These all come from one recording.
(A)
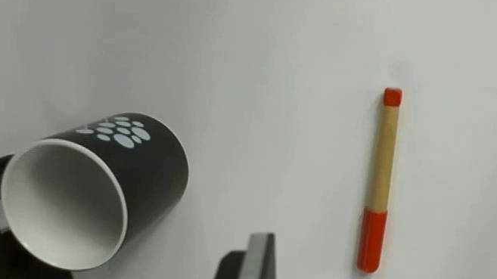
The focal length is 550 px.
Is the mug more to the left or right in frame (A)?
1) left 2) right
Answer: 1
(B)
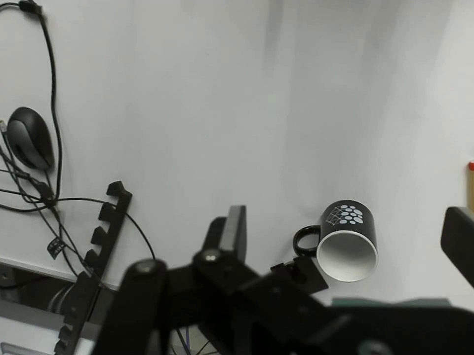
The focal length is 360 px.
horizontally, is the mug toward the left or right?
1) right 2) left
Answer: 1
